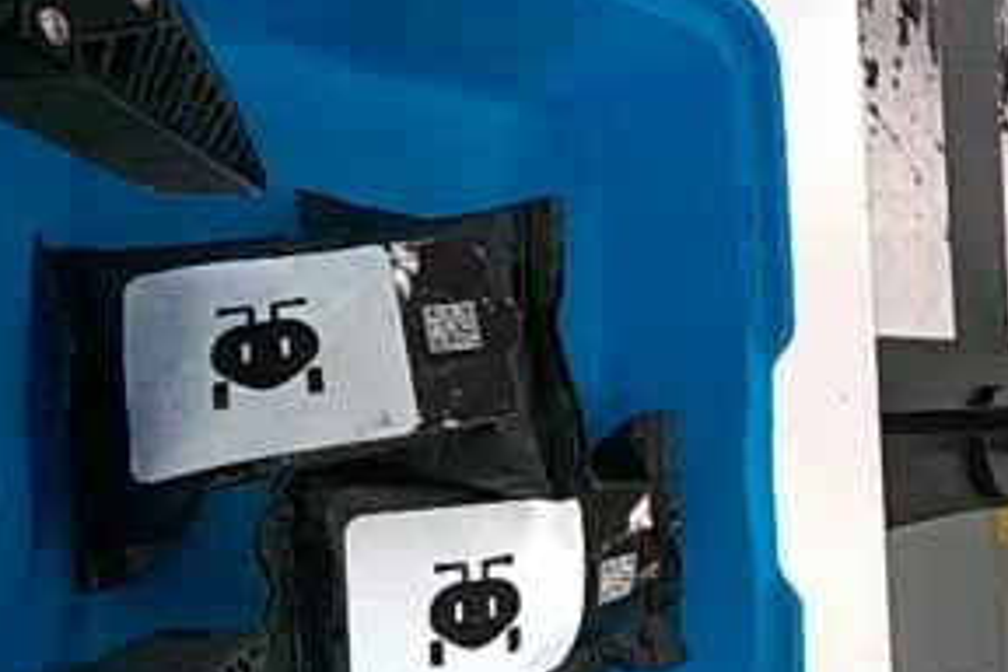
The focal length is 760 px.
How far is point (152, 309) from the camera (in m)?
0.181
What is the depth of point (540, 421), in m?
0.199
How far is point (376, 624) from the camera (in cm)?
19.1
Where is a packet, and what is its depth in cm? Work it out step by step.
Location: (267, 358)
Edges: (69, 420), (529, 374)
Size in the image = √((529 - 69)² + (420 - 374)²) = 462 px
Real size ≈ 11.1 cm
Distance from the camera = focal length · real size / size in the image = 760 · 11.1 / 462 = 18.3 cm
